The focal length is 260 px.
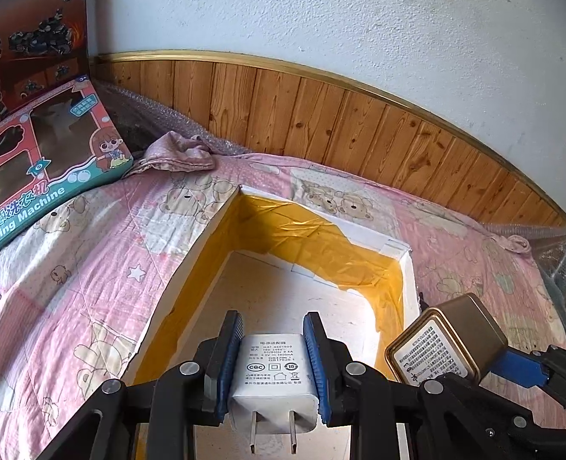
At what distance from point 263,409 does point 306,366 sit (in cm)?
2.3

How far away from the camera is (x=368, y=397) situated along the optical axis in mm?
61

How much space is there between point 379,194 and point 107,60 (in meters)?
0.744

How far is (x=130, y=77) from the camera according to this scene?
0.466 m

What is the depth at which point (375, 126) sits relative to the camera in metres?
0.517

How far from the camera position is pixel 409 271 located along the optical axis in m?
0.274

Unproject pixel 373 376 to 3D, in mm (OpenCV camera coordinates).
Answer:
(29, 45, 70)

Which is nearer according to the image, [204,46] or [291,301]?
[291,301]

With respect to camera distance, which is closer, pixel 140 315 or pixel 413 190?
pixel 140 315

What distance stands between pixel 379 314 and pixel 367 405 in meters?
0.286

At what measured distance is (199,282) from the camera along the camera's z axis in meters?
0.267

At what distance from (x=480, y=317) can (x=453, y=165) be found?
576 mm

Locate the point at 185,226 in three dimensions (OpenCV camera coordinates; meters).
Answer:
(-0.156, -0.008, 0.401)

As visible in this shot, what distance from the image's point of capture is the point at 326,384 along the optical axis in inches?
2.74

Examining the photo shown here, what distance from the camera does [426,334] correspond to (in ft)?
0.344

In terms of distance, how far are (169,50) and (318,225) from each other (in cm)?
49.5

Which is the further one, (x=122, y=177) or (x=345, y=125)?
(x=345, y=125)

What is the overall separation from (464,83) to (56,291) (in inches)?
33.11

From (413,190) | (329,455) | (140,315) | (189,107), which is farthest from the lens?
(413,190)

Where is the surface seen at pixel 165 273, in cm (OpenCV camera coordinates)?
(-16.2, 5.8, 33.2)

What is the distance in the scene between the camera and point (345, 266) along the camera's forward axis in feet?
1.130

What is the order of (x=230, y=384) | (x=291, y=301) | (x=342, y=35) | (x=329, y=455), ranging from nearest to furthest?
(x=230, y=384) → (x=329, y=455) → (x=291, y=301) → (x=342, y=35)

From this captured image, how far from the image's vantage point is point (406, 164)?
564 mm
